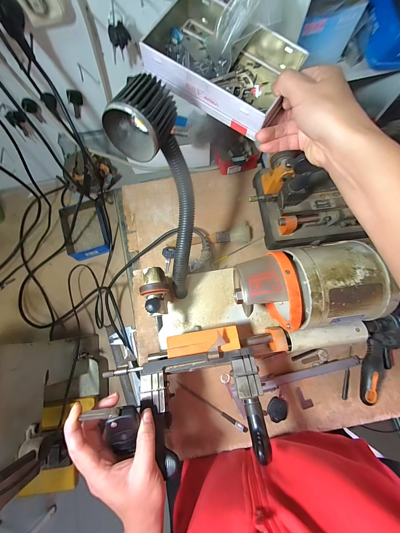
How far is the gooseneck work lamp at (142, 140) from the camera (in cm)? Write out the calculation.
Edge pixels: (106, 105), (187, 293)
Actual size across the line of sight ≈ 24.5 cm
Apparent size = √((187 - 106)² + (293 - 105)²) = 205 px
Focal length ≈ 210 px
Depth = focal length · actual size / apparent size = 210 · 24.5 / 205 = 25.1 cm
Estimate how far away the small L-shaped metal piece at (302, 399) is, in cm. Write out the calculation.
Edge pixels: (298, 387), (306, 409)
Actual size across the line of sight ≈ 4.1 cm
Apparent size = √((306 - 298)² + (409 - 387)²) = 23 px
Depth = focal length · actual size / apparent size = 210 · 4.1 / 23 = 37.4 cm
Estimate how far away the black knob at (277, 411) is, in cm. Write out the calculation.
Edge pixels: (277, 396), (277, 423)
Actual size across the line of sight ≈ 4.6 cm
Apparent size = 423 - 396 = 27 px
Depth = focal length · actual size / apparent size = 210 · 4.6 / 27 = 35.8 cm
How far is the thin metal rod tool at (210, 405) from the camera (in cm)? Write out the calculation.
Edge pixels: (179, 382), (248, 431)
Actual size across the line of sight ≈ 14.5 cm
Apparent size = √((248 - 179)² + (431 - 382)²) = 85 px
Depth = focal length · actual size / apparent size = 210 · 14.5 / 85 = 35.8 cm
